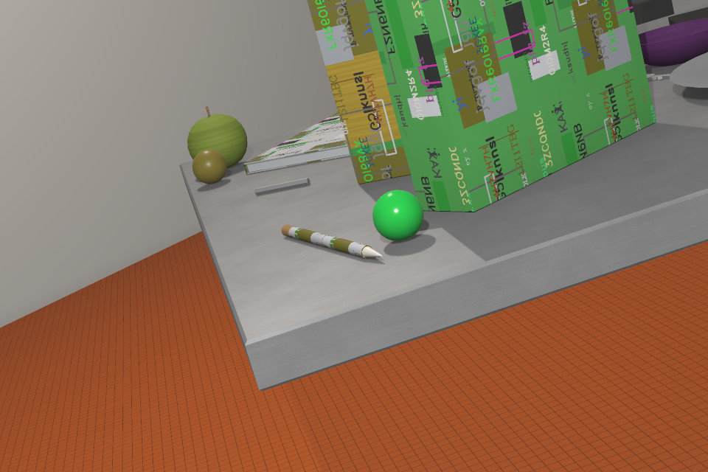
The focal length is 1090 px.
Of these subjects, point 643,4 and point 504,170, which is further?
point 643,4

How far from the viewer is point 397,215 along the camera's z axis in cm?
66.5

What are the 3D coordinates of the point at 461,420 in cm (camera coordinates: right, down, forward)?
(20.5, 35.2, 207.9)

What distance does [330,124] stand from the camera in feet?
3.865

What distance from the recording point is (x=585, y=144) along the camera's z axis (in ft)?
2.502

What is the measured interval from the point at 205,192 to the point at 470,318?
498 mm

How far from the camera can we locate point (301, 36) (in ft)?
15.863

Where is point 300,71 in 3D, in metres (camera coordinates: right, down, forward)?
(-0.237, -0.729, 4.827)

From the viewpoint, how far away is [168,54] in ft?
14.150

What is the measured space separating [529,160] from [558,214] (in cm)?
9.2

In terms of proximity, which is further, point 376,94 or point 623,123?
point 376,94

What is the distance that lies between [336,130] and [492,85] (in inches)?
16.87

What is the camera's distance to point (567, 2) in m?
0.746

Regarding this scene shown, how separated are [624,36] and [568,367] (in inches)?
57.97

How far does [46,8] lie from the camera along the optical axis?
3.930 m

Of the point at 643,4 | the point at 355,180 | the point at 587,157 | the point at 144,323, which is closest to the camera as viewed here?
the point at 587,157

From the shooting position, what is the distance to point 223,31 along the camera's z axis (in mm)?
4515

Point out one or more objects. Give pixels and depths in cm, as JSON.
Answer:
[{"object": "pen", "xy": [330, 242], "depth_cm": 70.3}]
